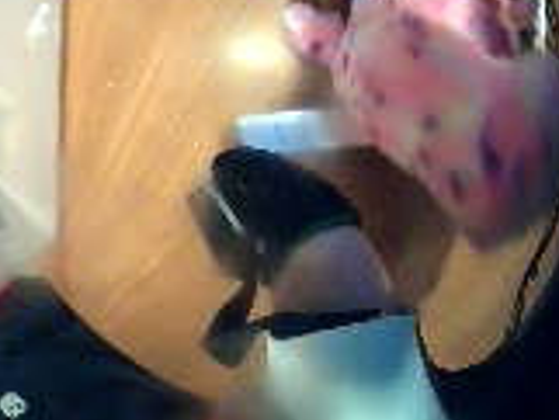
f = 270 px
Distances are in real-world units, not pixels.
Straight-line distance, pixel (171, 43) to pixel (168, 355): 32.1 cm.
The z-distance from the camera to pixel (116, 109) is 14.8 cm.
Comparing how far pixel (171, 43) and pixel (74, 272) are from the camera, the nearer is pixel (171, 43).
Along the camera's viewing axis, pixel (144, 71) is 13.3 cm out.
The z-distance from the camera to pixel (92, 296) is 27.3 cm.
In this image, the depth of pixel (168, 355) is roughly 29.3 cm.
